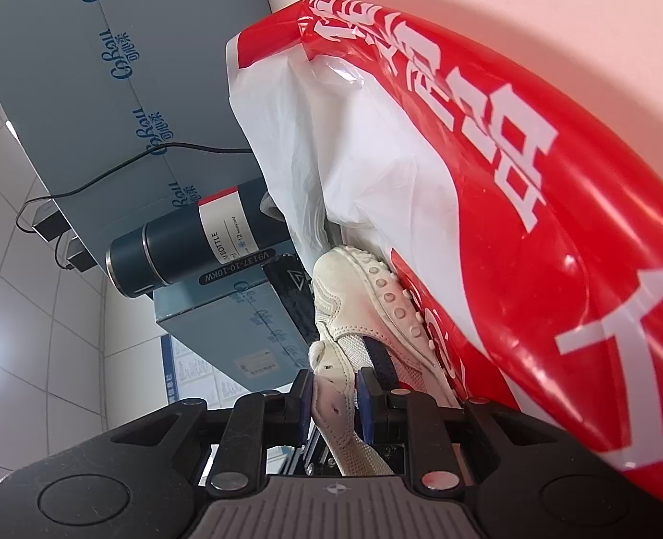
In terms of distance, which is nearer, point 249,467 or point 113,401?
point 249,467

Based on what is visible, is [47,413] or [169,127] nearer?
[169,127]

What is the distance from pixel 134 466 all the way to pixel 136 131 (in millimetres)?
328

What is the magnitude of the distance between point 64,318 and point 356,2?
3070 mm

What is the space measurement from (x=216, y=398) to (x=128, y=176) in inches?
90.84

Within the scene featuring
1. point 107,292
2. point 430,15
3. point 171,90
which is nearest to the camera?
point 430,15

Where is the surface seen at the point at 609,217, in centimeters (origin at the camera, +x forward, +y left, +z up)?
(3.6, -3.6, 0.7)

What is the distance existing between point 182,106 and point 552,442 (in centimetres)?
35.4

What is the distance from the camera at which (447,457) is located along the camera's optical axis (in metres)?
0.061

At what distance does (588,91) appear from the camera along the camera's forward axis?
0.040 m

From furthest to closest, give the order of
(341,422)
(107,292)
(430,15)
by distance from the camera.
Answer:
1. (107,292)
2. (341,422)
3. (430,15)

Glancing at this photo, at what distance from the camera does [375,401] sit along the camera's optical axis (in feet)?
0.315

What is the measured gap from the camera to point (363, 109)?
0.137 metres

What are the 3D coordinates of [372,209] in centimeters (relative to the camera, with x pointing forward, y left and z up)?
(11.8, -1.4, 2.0)

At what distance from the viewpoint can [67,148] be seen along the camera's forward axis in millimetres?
270

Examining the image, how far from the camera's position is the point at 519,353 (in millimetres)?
71

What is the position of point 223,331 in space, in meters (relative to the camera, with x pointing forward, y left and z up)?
(0.563, 0.176, -0.100)

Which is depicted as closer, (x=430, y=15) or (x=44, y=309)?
(x=430, y=15)

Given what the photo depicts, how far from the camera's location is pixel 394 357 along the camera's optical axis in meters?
0.172

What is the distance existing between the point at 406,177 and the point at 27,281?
2867mm

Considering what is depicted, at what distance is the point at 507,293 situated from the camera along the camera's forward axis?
0.234 feet

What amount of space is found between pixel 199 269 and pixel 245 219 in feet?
0.225

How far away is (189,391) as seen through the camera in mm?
2360
